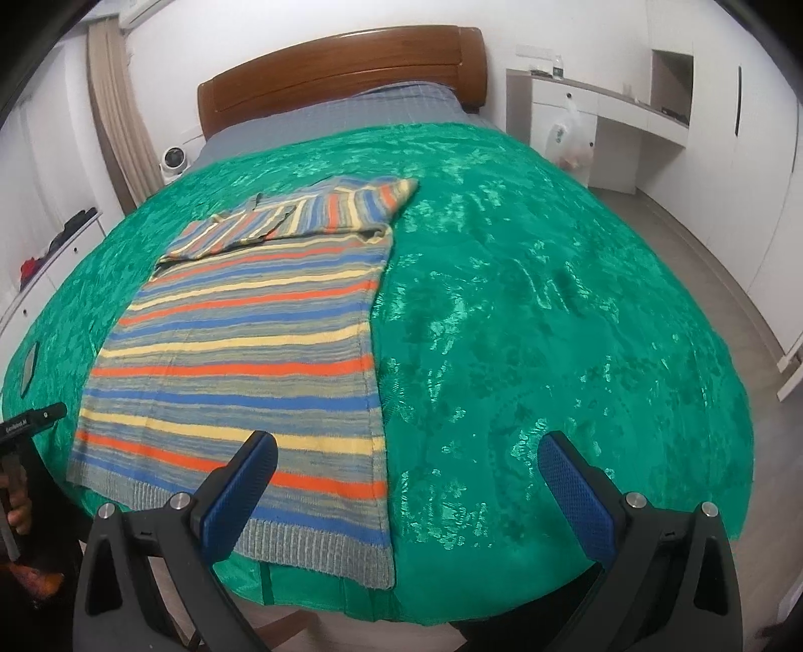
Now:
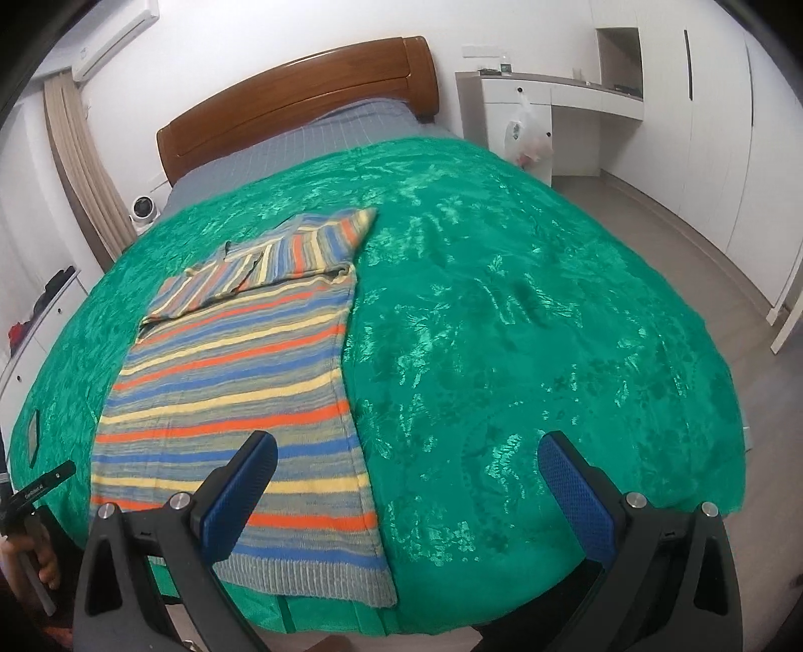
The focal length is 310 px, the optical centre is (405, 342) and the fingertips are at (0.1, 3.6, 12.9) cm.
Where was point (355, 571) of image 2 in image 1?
[353, 544]
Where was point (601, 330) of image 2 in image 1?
[637, 329]
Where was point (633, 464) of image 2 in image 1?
[660, 465]
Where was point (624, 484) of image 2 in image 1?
[641, 484]
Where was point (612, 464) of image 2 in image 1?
[640, 460]
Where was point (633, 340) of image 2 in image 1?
[666, 343]
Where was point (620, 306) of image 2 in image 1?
[656, 309]
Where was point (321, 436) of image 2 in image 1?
[339, 391]
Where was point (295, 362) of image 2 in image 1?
[320, 312]
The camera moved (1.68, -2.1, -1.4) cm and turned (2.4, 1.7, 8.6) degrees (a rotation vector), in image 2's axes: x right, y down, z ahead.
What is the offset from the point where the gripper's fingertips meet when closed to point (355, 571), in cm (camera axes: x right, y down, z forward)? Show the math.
Match in image 1: (353, 544)
Lens distortion: too large to triangulate
Depth by eye ≈ 15.4 cm
Right of the camera ≈ -3.2 cm
Down from the camera ≈ 14.4 cm
Offset = (right, down, depth) − fingertips = (-3.2, 14.4, 15.4) − (0.1, 3.6, 12.9) = (-3.3, 10.8, 2.5) cm
Between the fingers? no
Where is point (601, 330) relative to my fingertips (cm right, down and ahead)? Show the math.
Match in image 1: (637, 329)
Lens distortion: too large to triangulate
Depth by eye ≈ 23.4 cm
Right of the camera ≈ 17.4 cm
Down from the camera ≈ -1.0 cm
Offset = (right, down, depth) − fingertips = (17.4, -1.0, 23.4) − (0.1, 3.6, 12.9) = (17.3, -4.6, 10.5) cm
Between the fingers? no
